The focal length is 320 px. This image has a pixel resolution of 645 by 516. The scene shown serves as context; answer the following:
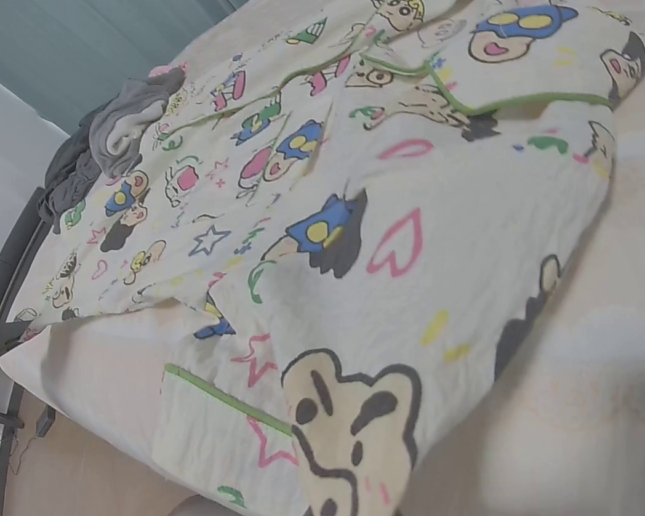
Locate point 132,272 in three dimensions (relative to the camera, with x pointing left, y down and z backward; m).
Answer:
(0.142, 0.006, -0.222)

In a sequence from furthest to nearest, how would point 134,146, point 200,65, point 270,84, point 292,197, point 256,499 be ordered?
point 200,65, point 134,146, point 270,84, point 292,197, point 256,499

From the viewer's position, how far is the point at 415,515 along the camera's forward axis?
73mm

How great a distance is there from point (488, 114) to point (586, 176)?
5.4 centimetres

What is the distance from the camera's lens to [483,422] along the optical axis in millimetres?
75

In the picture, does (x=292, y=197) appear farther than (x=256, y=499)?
Yes

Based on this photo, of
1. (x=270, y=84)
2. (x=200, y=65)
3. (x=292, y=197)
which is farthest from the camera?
(x=200, y=65)

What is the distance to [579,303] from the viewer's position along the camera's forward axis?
0.074 metres

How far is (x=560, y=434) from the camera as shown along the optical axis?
62 millimetres

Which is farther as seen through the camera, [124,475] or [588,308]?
[124,475]

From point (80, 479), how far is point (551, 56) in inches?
60.64

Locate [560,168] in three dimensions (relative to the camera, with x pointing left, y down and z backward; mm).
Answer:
(-71, -30, -83)

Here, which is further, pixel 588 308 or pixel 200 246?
pixel 200 246

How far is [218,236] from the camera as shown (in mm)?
180

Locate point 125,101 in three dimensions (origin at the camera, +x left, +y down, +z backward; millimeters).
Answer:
(370, -308, -538)

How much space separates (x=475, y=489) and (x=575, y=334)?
0.172ft

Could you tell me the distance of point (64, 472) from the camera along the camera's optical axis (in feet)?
3.030

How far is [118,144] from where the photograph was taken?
0.506m

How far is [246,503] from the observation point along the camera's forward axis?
93 millimetres

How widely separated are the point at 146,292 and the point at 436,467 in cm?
18.9

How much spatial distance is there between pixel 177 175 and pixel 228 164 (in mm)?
67

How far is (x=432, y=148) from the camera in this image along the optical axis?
0.109 metres

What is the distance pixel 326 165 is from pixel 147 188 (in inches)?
8.21
